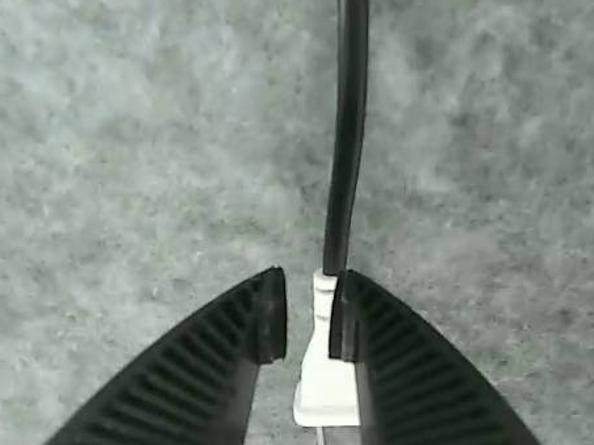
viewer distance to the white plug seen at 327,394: 15.4 centimetres.
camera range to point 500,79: 12.5 centimetres.
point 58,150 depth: 13.9 centimetres.
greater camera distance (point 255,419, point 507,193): Point 255,419.
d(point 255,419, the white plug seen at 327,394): 2.2 centimetres.
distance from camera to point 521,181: 13.3 centimetres.
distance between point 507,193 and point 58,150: 10.4 centimetres.
